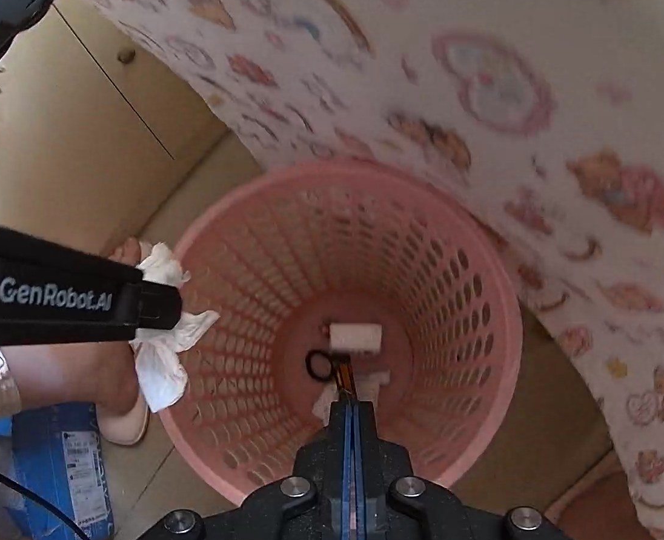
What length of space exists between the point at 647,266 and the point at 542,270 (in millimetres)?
125

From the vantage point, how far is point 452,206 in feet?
0.766

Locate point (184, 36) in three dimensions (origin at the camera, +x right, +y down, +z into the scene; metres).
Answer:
(-0.074, -0.119, 0.150)

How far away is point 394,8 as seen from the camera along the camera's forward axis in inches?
2.84

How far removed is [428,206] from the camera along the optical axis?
24.7cm

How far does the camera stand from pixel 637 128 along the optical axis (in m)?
0.053

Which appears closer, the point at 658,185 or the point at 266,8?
the point at 658,185

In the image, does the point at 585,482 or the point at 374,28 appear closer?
the point at 374,28

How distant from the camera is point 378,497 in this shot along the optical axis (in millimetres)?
70

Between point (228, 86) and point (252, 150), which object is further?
point (252, 150)

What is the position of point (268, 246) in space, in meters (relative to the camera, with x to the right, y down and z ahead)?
(-0.053, -0.020, 0.312)

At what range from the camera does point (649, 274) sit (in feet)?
0.301

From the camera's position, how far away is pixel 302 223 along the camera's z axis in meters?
0.302

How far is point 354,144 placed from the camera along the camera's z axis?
21.4 cm

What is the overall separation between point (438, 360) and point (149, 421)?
1.218 ft

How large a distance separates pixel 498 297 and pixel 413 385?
0.204 meters

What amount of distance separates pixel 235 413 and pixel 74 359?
0.205 m
